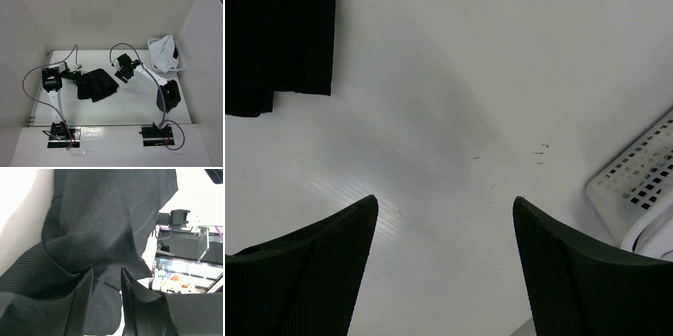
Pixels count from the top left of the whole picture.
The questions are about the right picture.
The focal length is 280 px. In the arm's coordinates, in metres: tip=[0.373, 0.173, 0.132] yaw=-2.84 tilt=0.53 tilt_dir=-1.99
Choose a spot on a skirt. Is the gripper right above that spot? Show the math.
Skirt: at (277, 56)
Where the gripper would land: (402, 130)
Offset right in the image ≈ -0.079 m
Offset up in the image ≈ 0.068 m
Image right, in the arm's axes = (cos(yaw), sin(yaw)) = (cos(-2.84), sin(-2.84)) = (-0.955, -0.297)
Image up, in the arm's axes = (-sin(yaw), cos(yaw)) = (0.297, -0.955)
Move = offset right * image right + offset up * image up = -0.079 * (-0.955, -0.297) + 0.068 * (0.297, -0.955) = (0.096, -0.041) m
New position = tip + move = (0.373, 0.173) + (0.096, -0.041) = (0.469, 0.132) m
Length of the move = sqrt(0.096^2 + (-0.041)^2) = 0.104 m
Lined up (within 0.02 m)? 0.104 >= 0.02, so no
